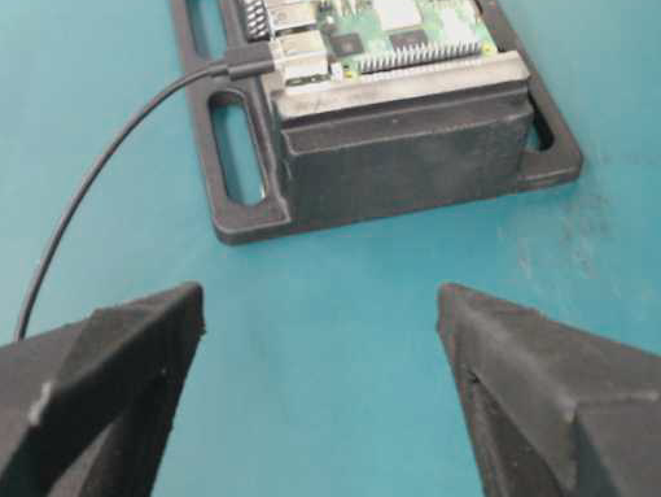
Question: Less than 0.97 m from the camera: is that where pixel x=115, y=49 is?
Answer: yep

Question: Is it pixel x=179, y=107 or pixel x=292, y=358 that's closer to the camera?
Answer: pixel x=292, y=358

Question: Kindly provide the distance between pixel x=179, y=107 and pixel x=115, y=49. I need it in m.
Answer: 0.056 m

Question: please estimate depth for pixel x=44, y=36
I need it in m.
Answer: 0.436 m

